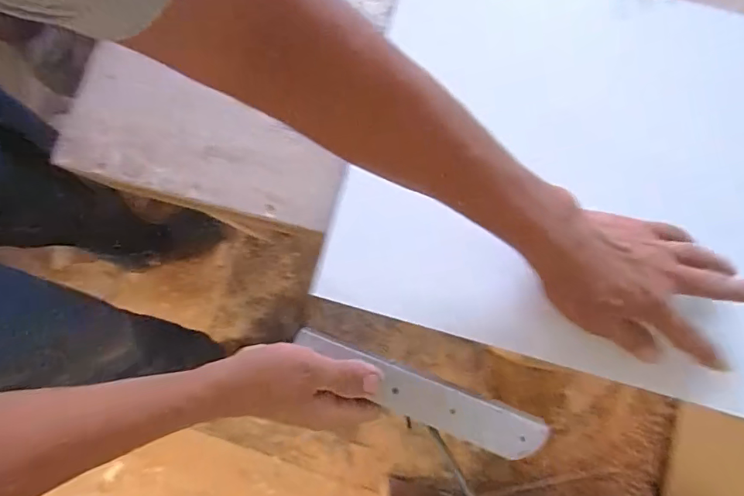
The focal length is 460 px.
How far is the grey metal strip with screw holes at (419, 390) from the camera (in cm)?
37.4
